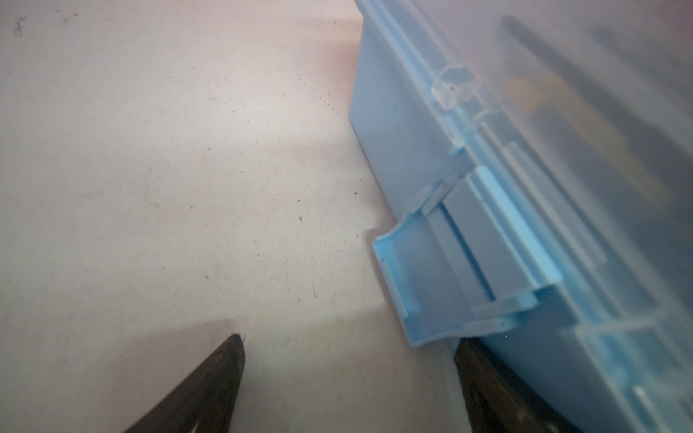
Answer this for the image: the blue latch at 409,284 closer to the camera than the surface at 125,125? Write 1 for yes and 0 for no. 1
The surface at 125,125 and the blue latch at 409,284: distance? 177 mm.
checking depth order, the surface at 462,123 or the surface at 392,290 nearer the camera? The surface at 462,123.
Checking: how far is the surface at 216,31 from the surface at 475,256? 240 mm.
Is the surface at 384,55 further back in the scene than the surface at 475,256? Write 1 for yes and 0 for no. 1
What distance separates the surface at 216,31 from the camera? 194 mm.
